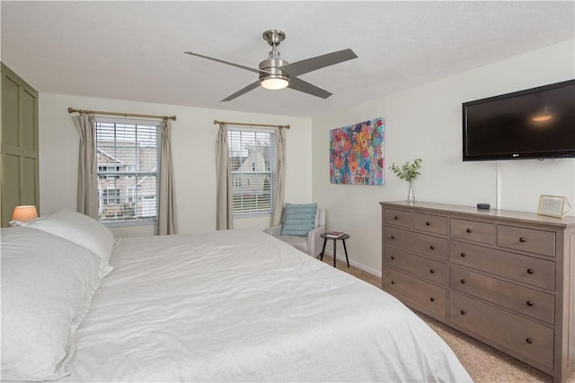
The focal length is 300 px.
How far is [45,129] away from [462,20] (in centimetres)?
456

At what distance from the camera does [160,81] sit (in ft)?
10.5

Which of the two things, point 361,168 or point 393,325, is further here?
point 361,168

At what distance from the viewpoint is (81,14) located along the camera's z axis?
1.88 m

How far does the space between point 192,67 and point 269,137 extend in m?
2.44

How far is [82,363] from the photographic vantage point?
1.02 metres

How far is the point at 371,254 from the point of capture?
13.5ft

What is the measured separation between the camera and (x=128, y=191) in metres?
4.22

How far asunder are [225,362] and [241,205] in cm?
395

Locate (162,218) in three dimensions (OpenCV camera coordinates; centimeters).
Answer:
(-176, 38, 419)

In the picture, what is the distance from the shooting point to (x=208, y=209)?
4.65 m

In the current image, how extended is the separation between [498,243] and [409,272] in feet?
3.08

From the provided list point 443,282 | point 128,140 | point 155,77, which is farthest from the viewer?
point 128,140

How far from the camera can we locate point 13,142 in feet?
9.78

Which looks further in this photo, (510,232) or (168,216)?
(168,216)

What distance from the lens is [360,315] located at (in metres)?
1.36

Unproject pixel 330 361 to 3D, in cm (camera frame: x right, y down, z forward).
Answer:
(17, 69, 121)

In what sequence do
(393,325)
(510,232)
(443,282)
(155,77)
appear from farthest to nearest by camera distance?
(155,77)
(443,282)
(510,232)
(393,325)

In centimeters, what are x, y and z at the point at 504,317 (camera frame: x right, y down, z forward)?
(159, 93, 218)

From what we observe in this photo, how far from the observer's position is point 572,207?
2.21 metres

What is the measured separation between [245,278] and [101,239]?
1178 millimetres

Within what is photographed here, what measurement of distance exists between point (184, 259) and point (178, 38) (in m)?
1.65

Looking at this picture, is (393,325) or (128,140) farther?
(128,140)
